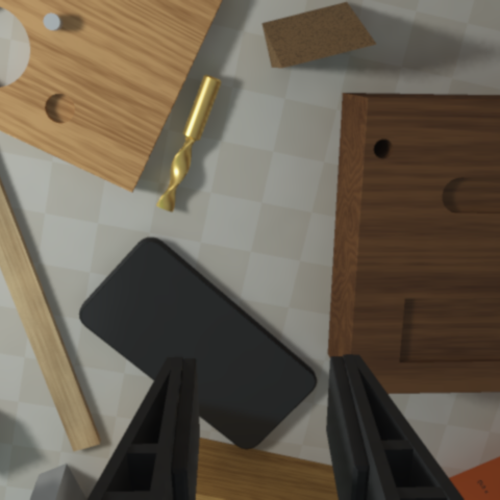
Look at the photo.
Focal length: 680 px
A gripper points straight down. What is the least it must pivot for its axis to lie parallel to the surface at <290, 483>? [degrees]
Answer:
0
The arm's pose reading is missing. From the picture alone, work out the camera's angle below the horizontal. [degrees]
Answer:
74
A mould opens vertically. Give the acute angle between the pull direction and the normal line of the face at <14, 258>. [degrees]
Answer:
0
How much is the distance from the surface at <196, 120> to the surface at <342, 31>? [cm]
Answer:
9.5
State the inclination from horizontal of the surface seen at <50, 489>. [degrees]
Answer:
90
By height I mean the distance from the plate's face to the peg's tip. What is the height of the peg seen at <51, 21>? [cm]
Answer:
0.9
